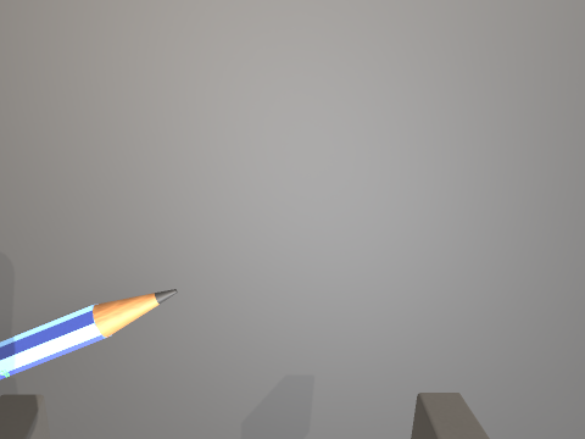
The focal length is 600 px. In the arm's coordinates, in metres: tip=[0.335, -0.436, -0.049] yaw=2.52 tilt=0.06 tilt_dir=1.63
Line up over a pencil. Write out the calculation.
Pencil: at (0, 360)
Spot straight below the gripper: (225, 312)
Offset right in the picture ≈ -0.059 m
Offset up in the picture ≈ -0.007 m
Picture right, in the arm's axes = (cos(yaw), sin(yaw)) = (cos(2.52), sin(2.52)) = (-0.813, 0.582)
Picture up, in the arm's axes = (-sin(yaw), cos(yaw)) = (-0.582, -0.813)
Move = offset right × picture right + offset up × picture up = -0.059 × (-0.813, 0.582) + (-0.007) × (-0.582, -0.813) = (0.052, -0.029) m
Goal = tip + move = (0.335, -0.436) + (0.052, -0.029) = (0.387, -0.465) m
Distance to move = √(0.052² + (-0.029)²) = 0.060 m
Lined up already (within 0.02 m)? 0.060 ≥ 0.02, so no
